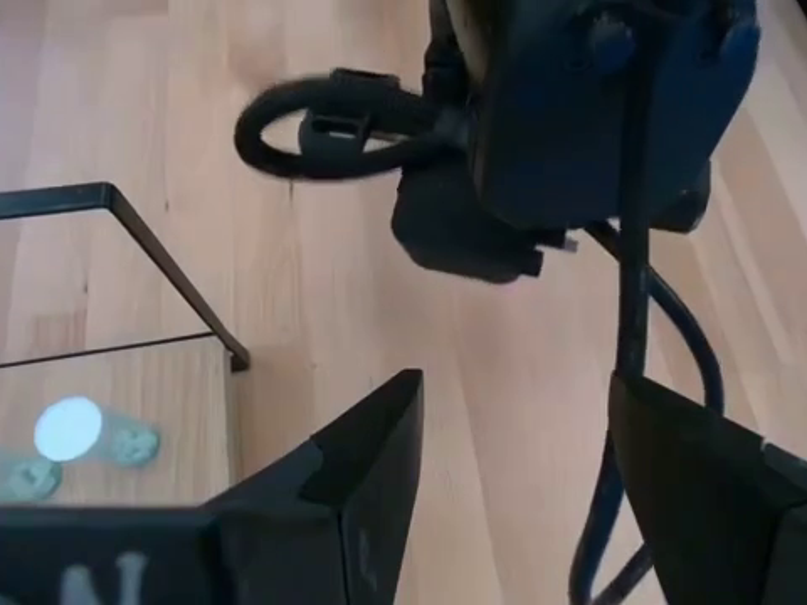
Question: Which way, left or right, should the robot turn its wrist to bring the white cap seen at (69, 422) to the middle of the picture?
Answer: left

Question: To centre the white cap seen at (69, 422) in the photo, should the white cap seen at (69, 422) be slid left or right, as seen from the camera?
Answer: right

